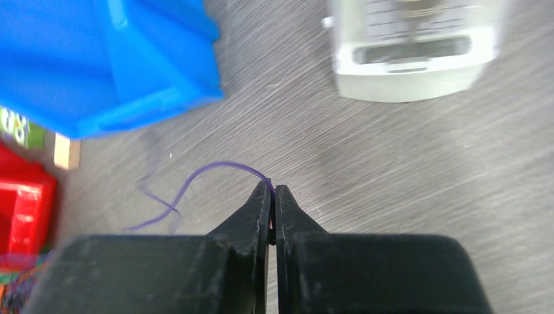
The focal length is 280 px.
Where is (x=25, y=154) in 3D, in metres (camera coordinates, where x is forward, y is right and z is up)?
(0.376, -0.341, 0.004)

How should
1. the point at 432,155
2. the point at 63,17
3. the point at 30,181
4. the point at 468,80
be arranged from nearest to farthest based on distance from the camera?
the point at 468,80 < the point at 432,155 < the point at 63,17 < the point at 30,181

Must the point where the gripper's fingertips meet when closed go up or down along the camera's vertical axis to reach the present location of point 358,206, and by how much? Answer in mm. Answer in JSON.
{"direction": "down", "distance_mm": 23}

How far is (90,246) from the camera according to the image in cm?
3.4

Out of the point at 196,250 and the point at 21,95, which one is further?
the point at 21,95

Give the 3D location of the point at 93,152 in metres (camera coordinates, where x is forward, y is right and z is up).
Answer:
(0.332, -0.219, 0.006)

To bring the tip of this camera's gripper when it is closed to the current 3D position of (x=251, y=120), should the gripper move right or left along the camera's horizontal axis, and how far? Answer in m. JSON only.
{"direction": "left", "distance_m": 0.022}

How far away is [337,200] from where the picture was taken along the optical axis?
0.237 meters

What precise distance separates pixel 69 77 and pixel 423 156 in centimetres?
31.6

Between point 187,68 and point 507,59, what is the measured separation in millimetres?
219

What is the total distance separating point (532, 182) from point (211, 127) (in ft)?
0.835

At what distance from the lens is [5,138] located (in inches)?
15.23

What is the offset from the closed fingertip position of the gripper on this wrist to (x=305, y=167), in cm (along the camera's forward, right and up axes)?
(9.4, 2.6, 0.9)

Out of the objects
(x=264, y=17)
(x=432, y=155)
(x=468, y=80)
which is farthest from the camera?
(x=264, y=17)

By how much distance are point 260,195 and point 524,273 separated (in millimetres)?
205

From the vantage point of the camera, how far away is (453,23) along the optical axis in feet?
0.415

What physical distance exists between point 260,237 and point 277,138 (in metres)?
0.174

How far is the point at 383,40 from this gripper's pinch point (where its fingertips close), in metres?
0.095

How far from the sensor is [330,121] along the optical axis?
23.2 cm

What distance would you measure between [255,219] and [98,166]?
315 millimetres

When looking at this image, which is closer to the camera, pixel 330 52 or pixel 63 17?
pixel 330 52

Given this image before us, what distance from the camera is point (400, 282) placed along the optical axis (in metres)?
0.031

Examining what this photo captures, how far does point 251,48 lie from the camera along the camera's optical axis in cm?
25.0

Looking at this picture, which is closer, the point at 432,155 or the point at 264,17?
the point at 432,155

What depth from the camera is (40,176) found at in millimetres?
342

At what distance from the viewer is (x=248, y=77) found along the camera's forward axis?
0.254m

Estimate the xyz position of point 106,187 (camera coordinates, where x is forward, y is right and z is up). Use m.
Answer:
(0.331, -0.204, -0.035)
